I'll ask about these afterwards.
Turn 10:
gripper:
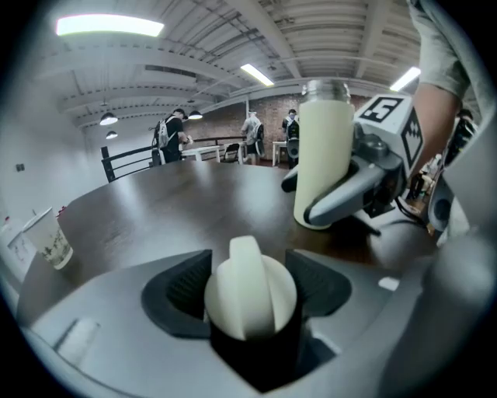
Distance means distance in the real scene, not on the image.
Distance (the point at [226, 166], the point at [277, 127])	3.81 meters
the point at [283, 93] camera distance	2.88 meters
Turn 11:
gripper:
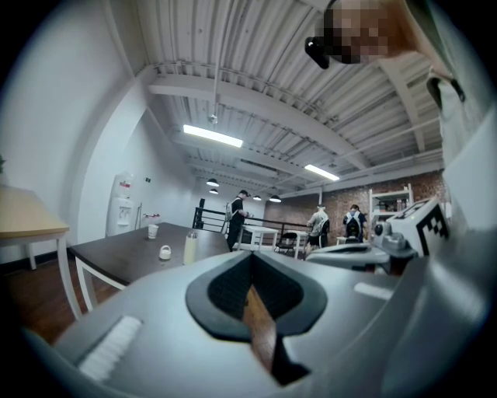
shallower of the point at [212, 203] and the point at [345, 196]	the point at [345, 196]
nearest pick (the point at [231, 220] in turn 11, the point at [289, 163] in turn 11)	the point at [231, 220] in turn 11
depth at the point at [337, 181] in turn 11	3.46 meters
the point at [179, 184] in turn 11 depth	4.24 meters
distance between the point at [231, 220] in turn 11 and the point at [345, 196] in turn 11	3.59 meters
